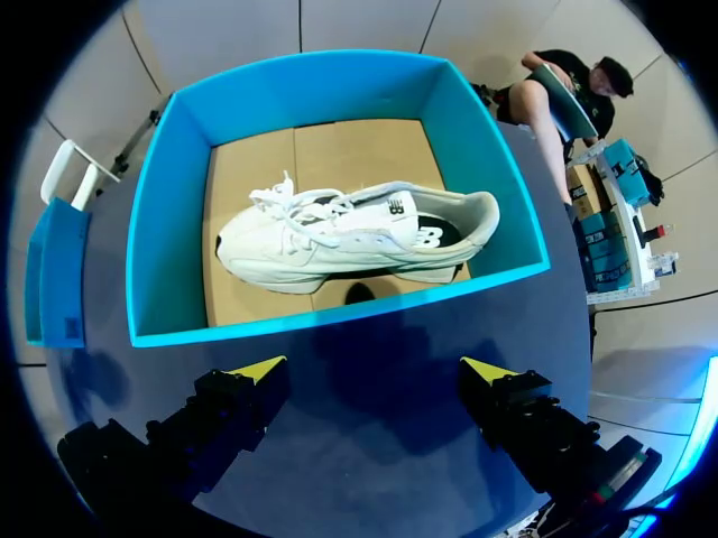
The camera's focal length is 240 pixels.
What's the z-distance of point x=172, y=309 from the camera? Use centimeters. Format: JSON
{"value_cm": 17.4}
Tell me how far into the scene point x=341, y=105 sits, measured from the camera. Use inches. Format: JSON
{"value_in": 11.1}
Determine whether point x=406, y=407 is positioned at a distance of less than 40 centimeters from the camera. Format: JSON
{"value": true}
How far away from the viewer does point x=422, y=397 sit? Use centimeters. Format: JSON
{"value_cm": 27.5}
